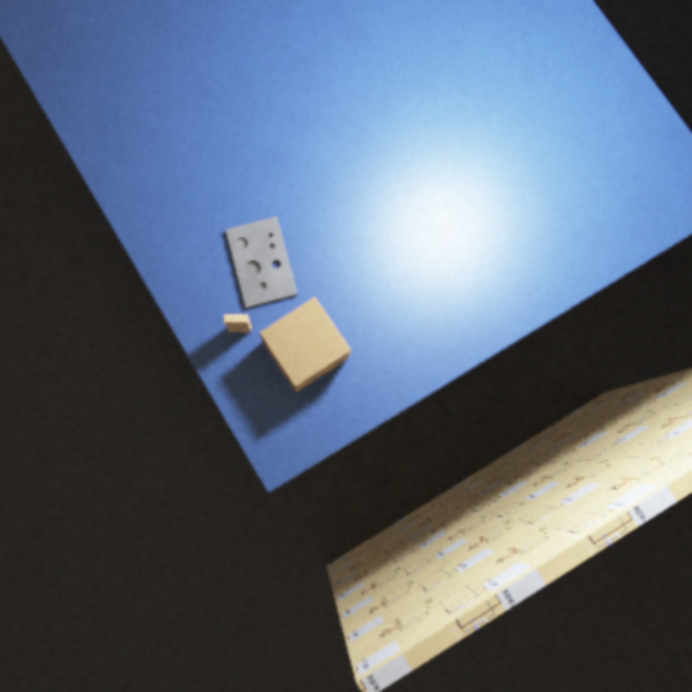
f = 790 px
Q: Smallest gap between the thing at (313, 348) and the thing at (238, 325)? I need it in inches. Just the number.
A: 0.8
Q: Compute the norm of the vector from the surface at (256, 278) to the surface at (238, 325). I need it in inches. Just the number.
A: 3.5
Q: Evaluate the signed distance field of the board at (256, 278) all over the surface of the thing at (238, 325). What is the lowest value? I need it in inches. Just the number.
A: 1.0
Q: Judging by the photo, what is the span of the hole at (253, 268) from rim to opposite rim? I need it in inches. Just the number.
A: 0.9
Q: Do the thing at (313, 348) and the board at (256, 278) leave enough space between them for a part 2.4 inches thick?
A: no
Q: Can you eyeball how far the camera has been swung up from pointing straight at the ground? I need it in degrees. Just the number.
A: 10
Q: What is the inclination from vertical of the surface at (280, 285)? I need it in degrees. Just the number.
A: 90
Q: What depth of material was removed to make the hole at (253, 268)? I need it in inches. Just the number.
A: 0.3
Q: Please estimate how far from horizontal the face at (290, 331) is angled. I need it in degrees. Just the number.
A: 0
